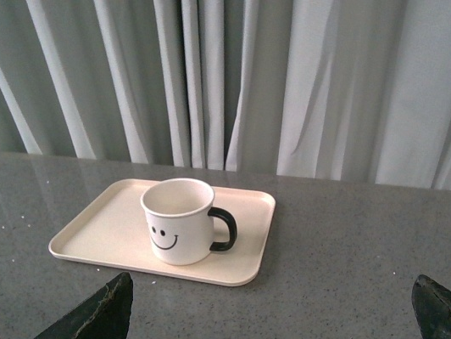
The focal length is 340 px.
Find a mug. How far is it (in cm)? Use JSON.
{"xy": [178, 204], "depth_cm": 48.2}
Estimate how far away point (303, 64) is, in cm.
52.6
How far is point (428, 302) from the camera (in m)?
0.092
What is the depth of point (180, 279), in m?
0.438
